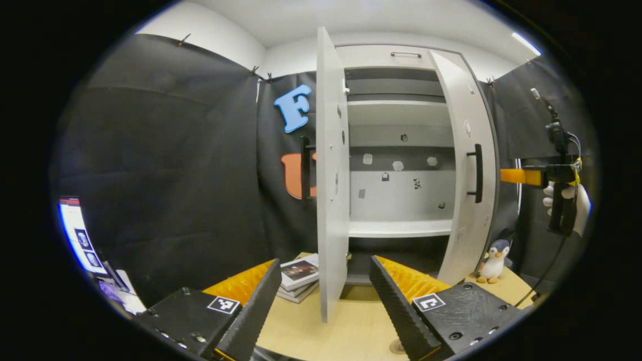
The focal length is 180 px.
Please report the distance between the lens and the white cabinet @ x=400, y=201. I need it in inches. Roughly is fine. 27 in
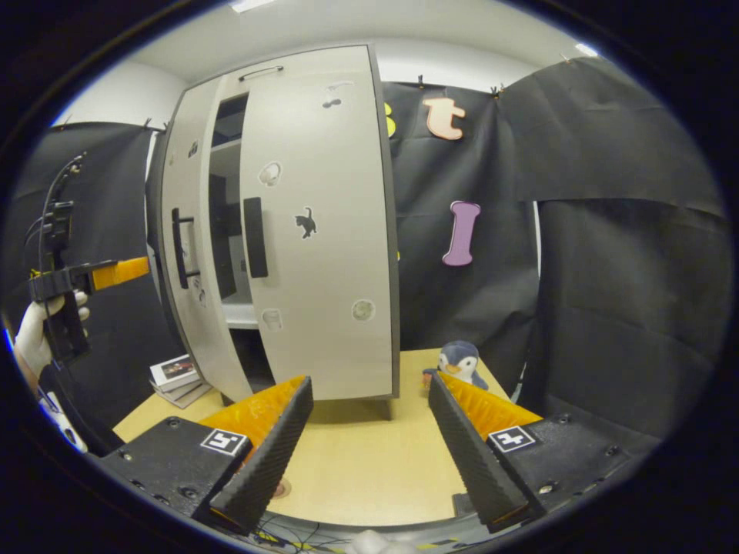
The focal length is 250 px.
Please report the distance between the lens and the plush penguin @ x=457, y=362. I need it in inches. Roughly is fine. 20 in
